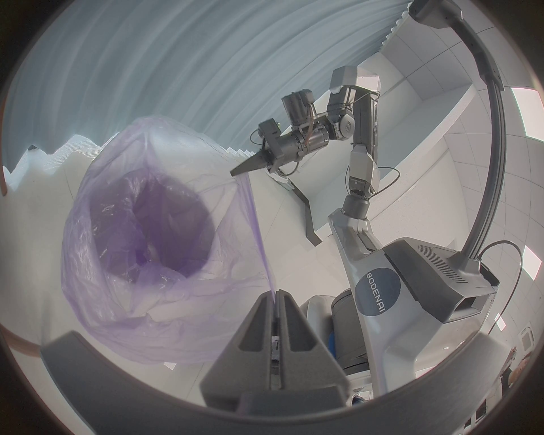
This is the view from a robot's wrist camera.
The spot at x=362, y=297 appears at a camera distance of 0.2 m.
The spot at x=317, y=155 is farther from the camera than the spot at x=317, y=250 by 0.6 m.
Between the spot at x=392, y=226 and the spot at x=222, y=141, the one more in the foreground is the spot at x=222, y=141.
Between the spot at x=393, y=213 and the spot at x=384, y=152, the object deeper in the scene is the spot at x=393, y=213.
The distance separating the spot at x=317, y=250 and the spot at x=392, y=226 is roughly 1.7 m.
